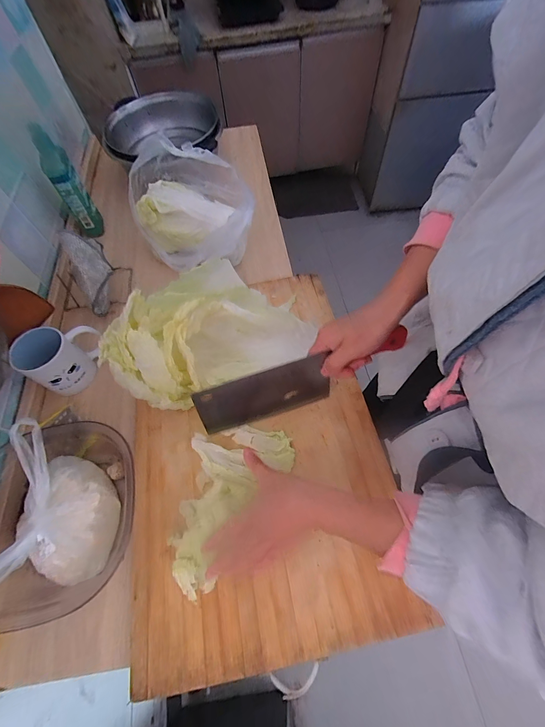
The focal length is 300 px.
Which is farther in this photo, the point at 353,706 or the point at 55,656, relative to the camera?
the point at 353,706

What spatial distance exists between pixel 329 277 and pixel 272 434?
5.136ft

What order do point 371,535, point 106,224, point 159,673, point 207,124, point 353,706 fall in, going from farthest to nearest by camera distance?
point 353,706
point 207,124
point 106,224
point 159,673
point 371,535

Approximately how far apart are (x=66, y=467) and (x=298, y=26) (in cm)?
190.4

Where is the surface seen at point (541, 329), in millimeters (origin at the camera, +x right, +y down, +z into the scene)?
(140, -18, 155)

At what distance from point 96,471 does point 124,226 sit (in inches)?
22.68

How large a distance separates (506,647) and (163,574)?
35.2 cm

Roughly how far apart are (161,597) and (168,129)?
1.006 meters

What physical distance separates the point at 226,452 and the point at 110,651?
261 mm

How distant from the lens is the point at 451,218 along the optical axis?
0.984 ft

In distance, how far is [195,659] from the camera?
1.085 feet

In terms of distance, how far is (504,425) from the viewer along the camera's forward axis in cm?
18.0

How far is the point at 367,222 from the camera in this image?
174.7 centimetres

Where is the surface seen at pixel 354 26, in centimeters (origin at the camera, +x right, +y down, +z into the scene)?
(38.1, -155.7, 138.3)

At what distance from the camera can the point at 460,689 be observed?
98.2cm

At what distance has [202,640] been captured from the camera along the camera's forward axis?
0.339m

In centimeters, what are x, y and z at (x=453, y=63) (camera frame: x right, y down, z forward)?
(76.9, -127.4, 126.9)

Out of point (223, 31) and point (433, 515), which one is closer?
point (433, 515)

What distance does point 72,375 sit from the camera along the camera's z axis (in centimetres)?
48.7

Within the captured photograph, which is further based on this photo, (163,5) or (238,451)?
(163,5)

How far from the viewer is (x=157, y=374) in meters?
0.393

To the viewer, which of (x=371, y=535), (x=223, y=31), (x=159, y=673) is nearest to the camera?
(x=371, y=535)

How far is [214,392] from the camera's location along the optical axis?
0.329 m
